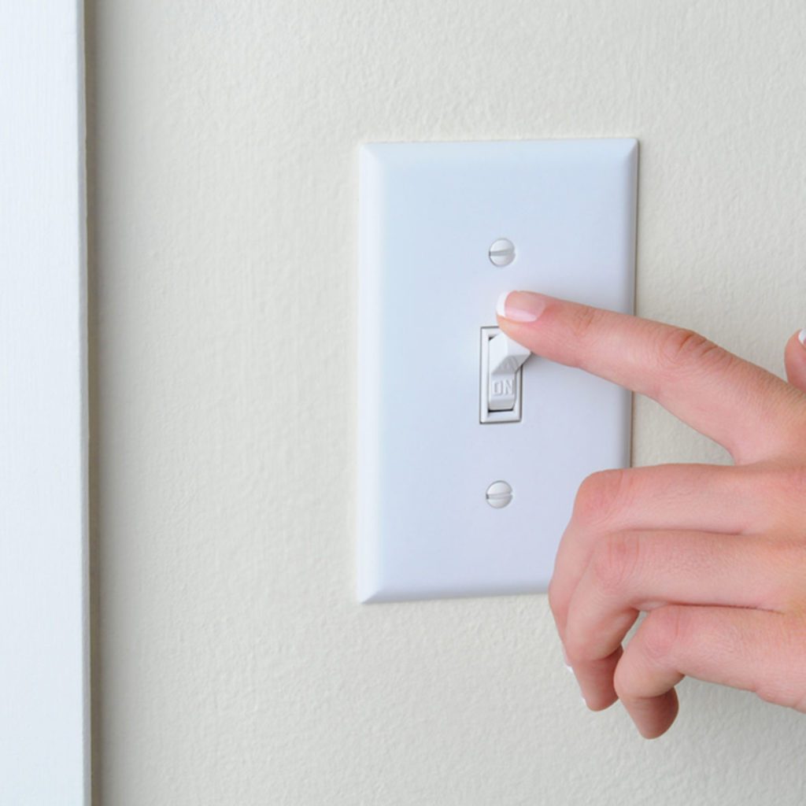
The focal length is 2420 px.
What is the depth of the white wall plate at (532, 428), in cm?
59.2
